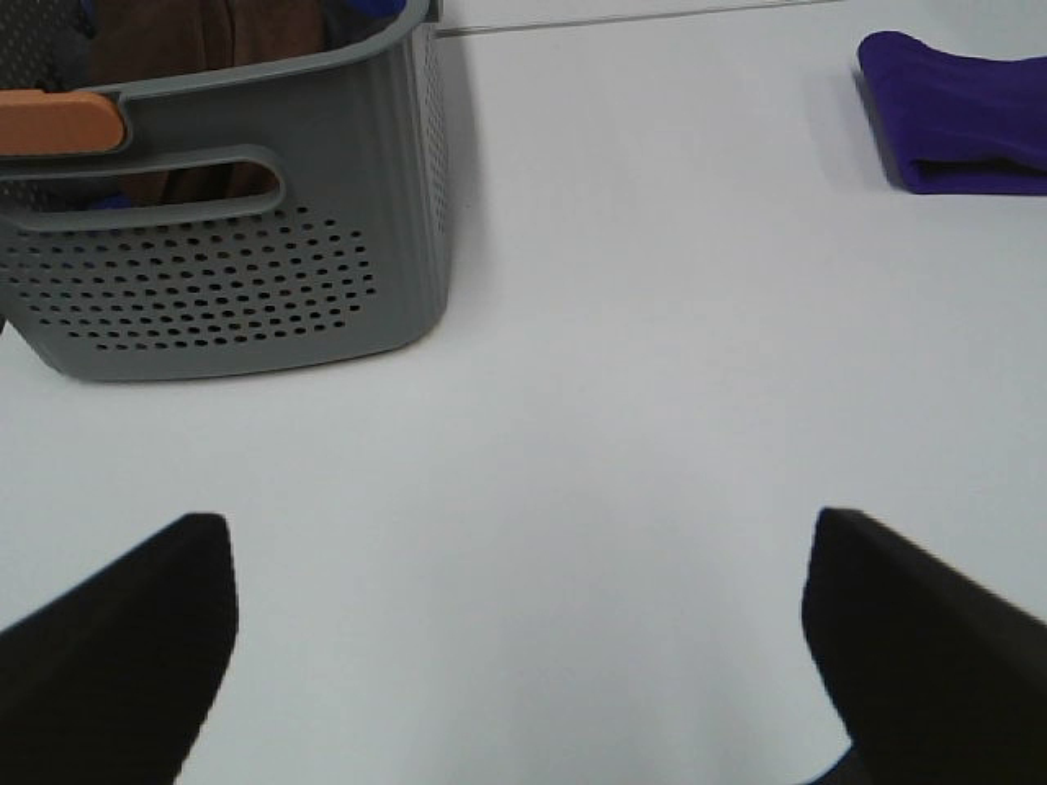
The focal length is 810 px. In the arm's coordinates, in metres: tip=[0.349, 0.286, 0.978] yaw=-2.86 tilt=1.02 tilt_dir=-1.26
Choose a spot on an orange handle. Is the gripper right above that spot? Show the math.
Orange handle: pixel (41, 123)
Going straight down, the gripper lands: below the picture
Gap right in the picture ≈ -0.175 m
Gap up in the picture ≈ 0.201 m
Picture right, in the arm's axes = (cos(yaw), sin(yaw)) = (cos(-2.86), sin(-2.86)) = (-0.961, -0.278)
Picture up, in the arm's axes = (-sin(yaw), cos(yaw)) = (0.278, -0.961)
Move = gap right * picture right + gap up * picture up = -0.175 * (-0.961, -0.278) + 0.201 * (0.278, -0.961) = (0.224, -0.145) m
Target = tip + move = (0.349, 0.286) + (0.224, -0.145) = (0.573, 0.141) m
Distance to move = sqrt(0.224^2 + (-0.145)^2) = 0.267 m
Lined up (within 0.02 m)? 0.267 >= 0.02, so no
